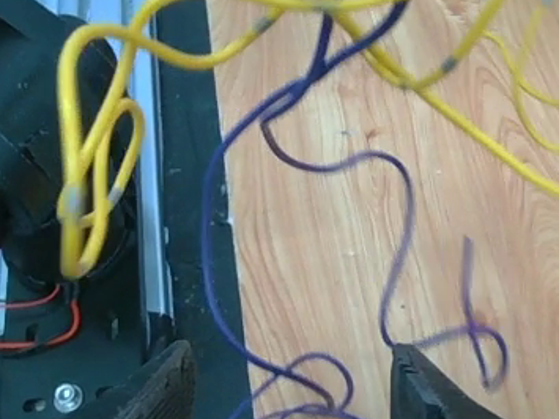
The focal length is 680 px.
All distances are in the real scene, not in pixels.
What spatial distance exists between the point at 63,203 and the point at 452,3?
30.2 centimetres

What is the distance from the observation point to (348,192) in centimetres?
38.1

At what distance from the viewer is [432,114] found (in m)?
0.405

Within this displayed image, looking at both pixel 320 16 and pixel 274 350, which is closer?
pixel 274 350

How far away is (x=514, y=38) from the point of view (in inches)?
17.06

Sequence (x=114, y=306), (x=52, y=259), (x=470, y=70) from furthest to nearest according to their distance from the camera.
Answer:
(x=470, y=70)
(x=114, y=306)
(x=52, y=259)

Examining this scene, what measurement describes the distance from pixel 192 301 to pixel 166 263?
0.098 feet

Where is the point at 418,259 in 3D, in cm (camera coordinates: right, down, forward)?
(7.4, 2.6, 35.3)

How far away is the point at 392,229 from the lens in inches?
14.36

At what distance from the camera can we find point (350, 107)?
1.361ft

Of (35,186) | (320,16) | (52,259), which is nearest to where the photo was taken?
(35,186)

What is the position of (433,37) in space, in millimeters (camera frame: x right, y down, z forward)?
(100, -110, 439)

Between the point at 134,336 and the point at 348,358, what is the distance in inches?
4.23

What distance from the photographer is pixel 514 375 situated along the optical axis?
1.026 feet

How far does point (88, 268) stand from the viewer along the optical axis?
0.327 meters

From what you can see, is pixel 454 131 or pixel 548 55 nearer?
pixel 454 131

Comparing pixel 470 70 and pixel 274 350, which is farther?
pixel 470 70

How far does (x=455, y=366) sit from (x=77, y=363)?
0.608ft

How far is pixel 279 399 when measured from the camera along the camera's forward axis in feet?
1.048

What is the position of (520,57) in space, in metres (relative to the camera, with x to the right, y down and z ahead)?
(0.150, -0.094, 0.421)

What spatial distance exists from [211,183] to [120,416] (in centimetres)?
30.7

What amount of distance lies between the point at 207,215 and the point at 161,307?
6.3 cm

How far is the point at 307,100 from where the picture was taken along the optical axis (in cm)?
42.1
